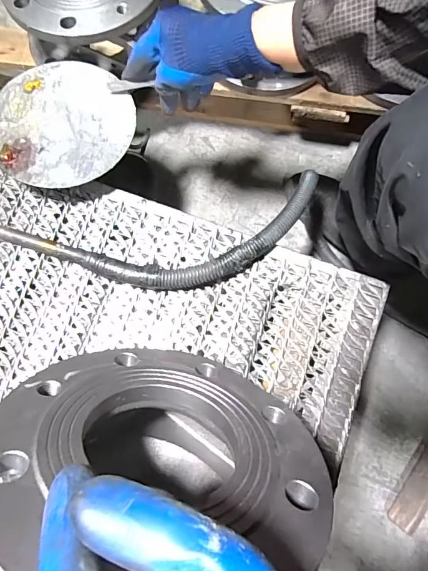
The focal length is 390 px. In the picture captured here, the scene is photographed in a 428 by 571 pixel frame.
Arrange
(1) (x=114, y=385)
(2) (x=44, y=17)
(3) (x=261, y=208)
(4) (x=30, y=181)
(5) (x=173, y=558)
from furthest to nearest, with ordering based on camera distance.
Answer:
(3) (x=261, y=208) → (2) (x=44, y=17) → (4) (x=30, y=181) → (1) (x=114, y=385) → (5) (x=173, y=558)

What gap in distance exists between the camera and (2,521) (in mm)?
189

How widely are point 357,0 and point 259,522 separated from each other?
1.086ft

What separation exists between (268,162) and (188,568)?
0.660 metres

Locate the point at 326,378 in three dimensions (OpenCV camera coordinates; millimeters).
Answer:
(118, 97, 420)

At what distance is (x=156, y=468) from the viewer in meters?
0.343

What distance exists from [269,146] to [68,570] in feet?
2.257

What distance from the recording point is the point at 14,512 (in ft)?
0.637

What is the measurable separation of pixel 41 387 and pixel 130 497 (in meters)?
0.153

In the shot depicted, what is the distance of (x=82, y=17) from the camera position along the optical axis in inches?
17.93

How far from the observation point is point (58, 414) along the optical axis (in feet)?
0.834

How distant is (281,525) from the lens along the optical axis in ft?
0.708

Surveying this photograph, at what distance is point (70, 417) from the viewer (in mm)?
254

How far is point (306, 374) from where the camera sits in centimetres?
42.2

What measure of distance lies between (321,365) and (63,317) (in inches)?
11.22

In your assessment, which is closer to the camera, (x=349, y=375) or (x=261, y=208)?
(x=349, y=375)

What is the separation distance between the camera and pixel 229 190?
27.04 inches

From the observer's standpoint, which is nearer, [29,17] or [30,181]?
[30,181]

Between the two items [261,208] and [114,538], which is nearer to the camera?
[114,538]

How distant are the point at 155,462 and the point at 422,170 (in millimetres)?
305

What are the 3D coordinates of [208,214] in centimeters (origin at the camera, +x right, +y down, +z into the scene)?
(-1.0, -12.5, 67.3)

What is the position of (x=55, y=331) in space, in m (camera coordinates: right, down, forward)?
(-0.174, 0.049, 0.424)

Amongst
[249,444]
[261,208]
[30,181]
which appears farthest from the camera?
[261,208]
